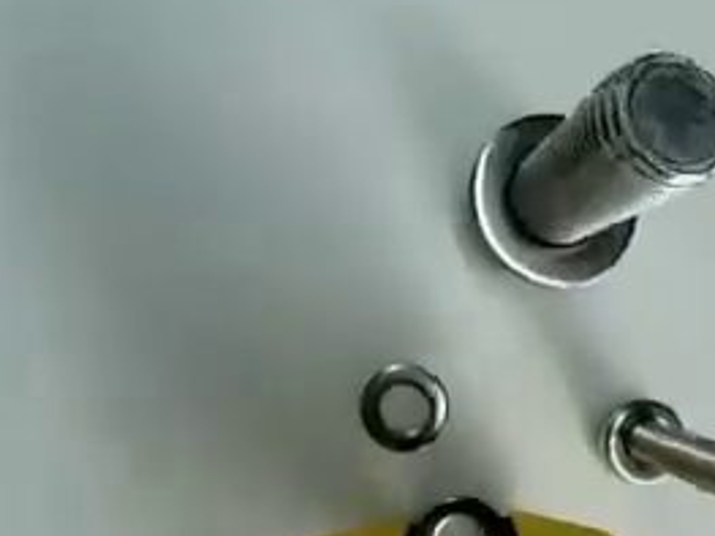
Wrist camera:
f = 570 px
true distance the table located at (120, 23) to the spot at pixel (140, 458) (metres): 0.11
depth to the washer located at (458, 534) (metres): 0.12
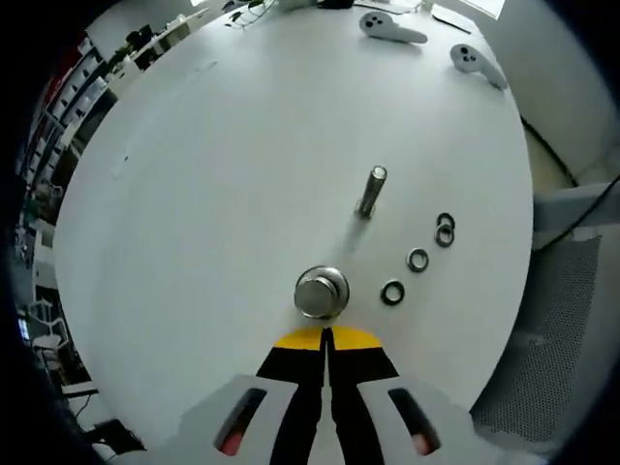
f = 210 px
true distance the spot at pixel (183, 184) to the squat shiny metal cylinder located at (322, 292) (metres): 0.21
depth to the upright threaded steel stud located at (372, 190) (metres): 0.12
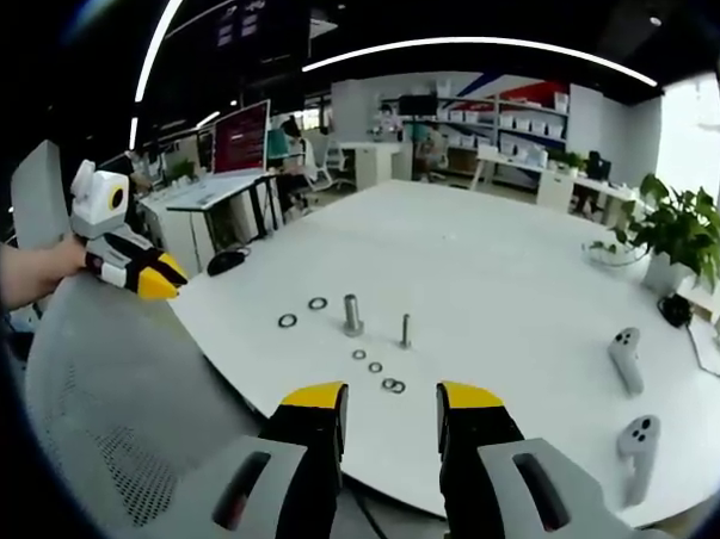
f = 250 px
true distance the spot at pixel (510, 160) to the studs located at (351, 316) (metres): 3.30
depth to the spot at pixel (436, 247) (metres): 0.62
